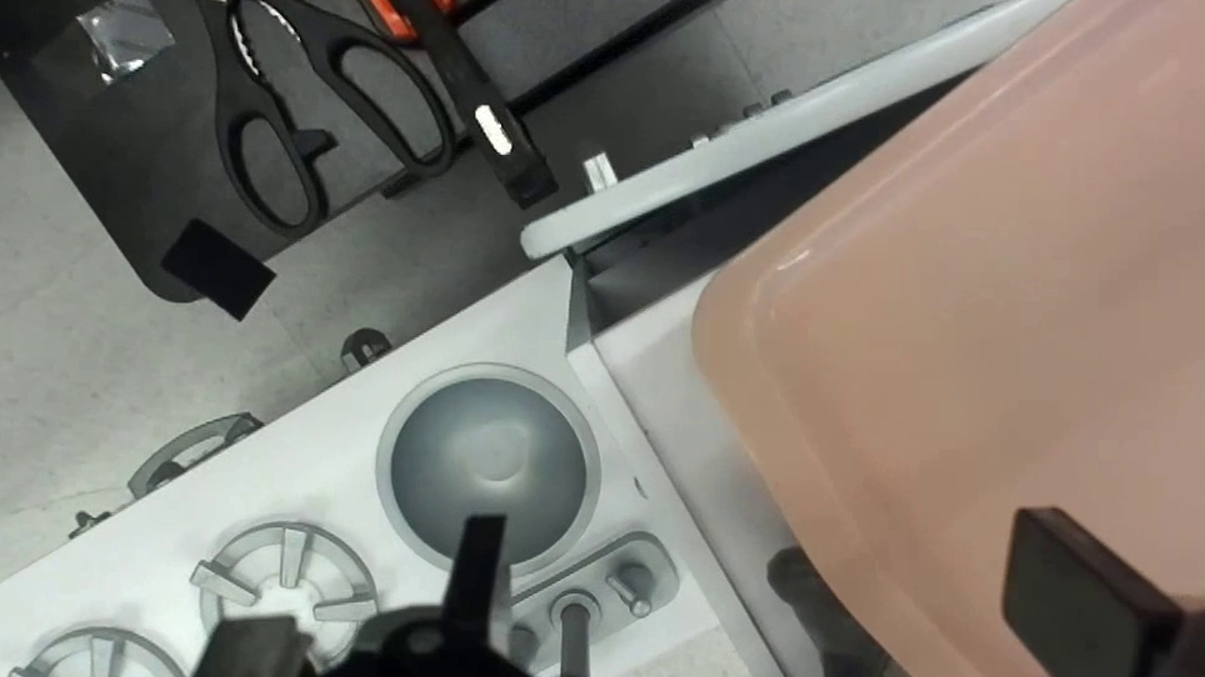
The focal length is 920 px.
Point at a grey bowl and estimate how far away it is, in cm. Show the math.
Pixel: (490, 451)
Opposite edges: (379, 455), (598, 479)
Size in the image = sqrt((598 - 379)^2 + (479 - 455)^2) = 220 px
True size ≈ 16.0 cm
Distance from the camera = focal length * true size / size in the image = 920 * 16.0 / 220 = 66.9 cm
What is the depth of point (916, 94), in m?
0.22
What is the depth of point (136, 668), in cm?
69.4
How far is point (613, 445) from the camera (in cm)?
65.3
